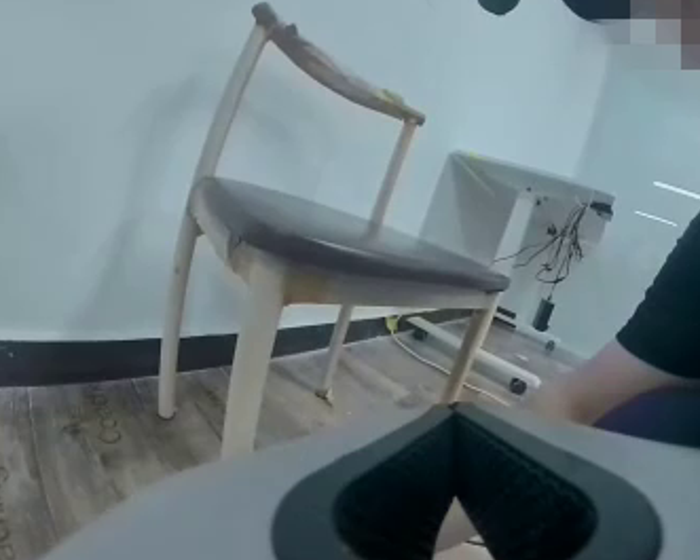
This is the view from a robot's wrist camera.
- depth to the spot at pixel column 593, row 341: 163 cm
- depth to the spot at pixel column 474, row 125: 111 cm
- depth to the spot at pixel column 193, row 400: 62 cm
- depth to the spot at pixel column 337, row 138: 74 cm
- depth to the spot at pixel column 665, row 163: 128 cm
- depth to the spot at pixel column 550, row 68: 138 cm
